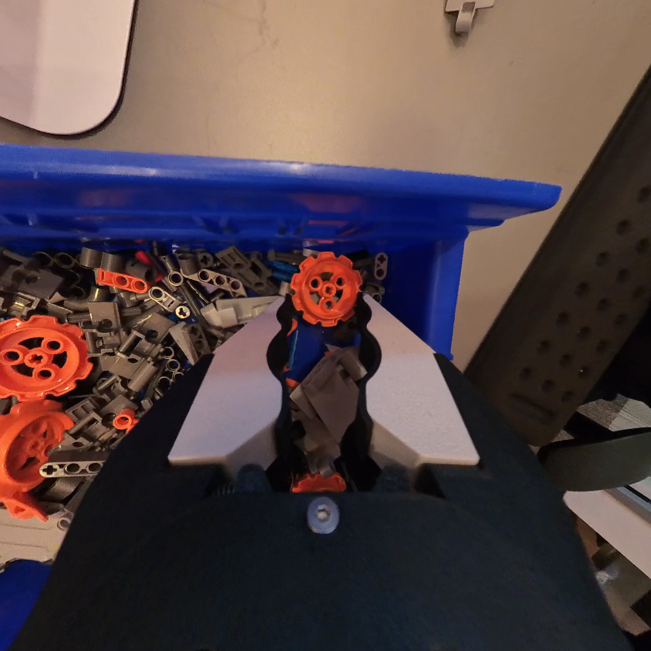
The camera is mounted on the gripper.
[request] From where this photo was taken, how far away is the point at column 543, row 19? A rough figure will do.
[reply] ~0.15 m
[request] For the log: distance between the point at column 543, row 19 and the point at column 523, row 330? A rough figure will do.
[reply] ~0.18 m
[request] Tell me how far into the scene the point at column 523, row 330 sits, measured from the camera. A rough figure will do.
[reply] ~0.19 m
